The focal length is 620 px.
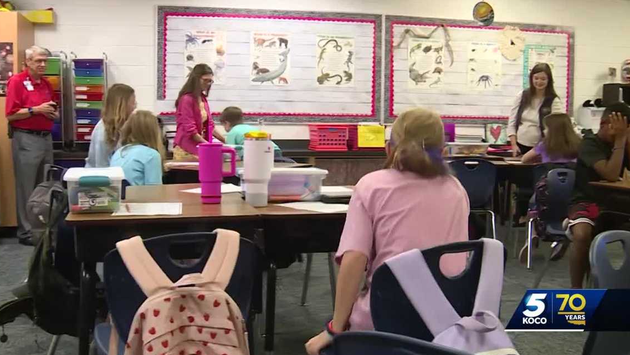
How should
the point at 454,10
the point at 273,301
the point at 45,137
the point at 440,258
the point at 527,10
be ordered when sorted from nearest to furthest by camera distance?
the point at 440,258 → the point at 273,301 → the point at 527,10 → the point at 454,10 → the point at 45,137

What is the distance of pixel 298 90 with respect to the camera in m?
5.43

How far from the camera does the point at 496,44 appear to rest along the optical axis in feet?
8.99

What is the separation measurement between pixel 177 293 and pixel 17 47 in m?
3.99

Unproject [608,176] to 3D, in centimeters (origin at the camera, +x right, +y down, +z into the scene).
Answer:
(109, -1, 231)

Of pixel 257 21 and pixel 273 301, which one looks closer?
pixel 273 301

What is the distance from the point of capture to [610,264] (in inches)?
63.7

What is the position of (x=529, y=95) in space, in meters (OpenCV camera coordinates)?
(0.84, -0.32, 2.44)

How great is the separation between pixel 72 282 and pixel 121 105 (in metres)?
1.56

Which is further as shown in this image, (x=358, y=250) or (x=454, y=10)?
(x=454, y=10)

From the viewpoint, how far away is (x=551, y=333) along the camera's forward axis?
2.12 metres

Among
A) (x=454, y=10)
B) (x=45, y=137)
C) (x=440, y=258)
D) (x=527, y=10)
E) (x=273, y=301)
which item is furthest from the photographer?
(x=45, y=137)

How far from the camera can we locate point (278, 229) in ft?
6.90

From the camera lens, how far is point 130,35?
16.7 ft

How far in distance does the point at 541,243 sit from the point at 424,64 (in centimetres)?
158

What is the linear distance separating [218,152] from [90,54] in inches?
133

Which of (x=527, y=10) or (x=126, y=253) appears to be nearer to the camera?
(x=126, y=253)

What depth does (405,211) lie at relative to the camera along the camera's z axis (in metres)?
1.59

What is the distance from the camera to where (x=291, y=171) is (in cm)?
231

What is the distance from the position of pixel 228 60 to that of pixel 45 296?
11.3ft

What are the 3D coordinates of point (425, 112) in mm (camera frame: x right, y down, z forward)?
(297, -175, 1674)

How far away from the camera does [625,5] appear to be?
7.58 feet

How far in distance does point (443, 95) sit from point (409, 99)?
0.90ft
